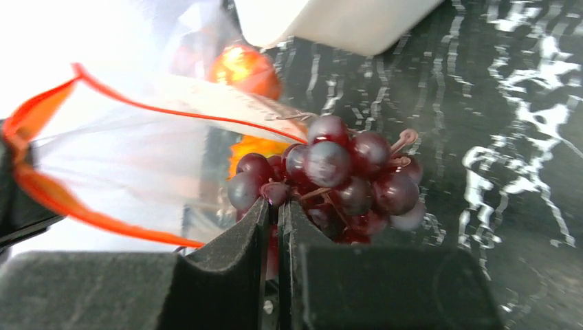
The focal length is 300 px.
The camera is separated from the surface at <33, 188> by 16 cm.
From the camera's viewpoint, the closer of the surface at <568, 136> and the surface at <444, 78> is the surface at <568, 136>.
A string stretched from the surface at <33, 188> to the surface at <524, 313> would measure 33 cm.
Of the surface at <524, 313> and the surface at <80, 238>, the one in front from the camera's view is the surface at <524, 313>.
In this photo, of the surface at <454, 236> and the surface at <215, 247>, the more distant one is the surface at <454, 236>.
